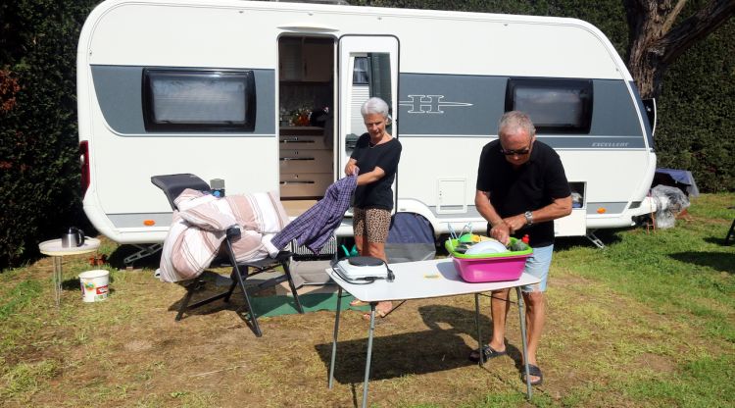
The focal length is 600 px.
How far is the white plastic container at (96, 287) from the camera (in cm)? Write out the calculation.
Opposite edges: (94, 269), (94, 302)
True size ≈ 27.1 cm
Size in pixels = 302 − 269 = 33 px
Depth = focal length × true size / size in pixels = 600 × 27.1 / 33 = 492.7 cm
